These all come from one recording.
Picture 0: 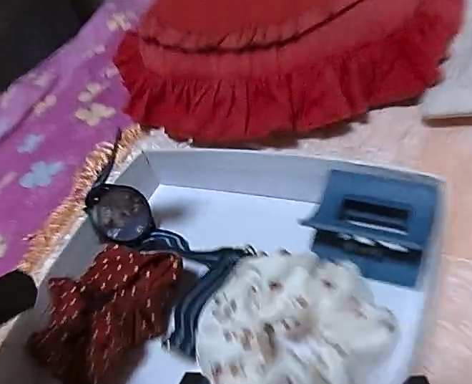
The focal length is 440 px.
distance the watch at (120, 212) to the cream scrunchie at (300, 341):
15 cm
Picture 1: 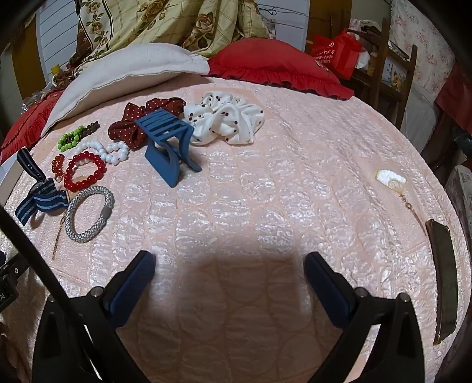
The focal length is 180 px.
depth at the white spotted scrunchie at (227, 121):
16 cm
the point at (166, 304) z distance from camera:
9 cm
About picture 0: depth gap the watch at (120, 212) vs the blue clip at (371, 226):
6 cm
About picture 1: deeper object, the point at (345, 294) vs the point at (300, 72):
The point at (300, 72)
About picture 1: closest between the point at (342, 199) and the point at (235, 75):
The point at (342, 199)
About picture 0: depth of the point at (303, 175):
26 cm
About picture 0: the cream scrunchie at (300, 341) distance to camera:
17 cm
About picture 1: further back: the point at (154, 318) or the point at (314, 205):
The point at (314, 205)
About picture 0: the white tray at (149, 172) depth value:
31 cm
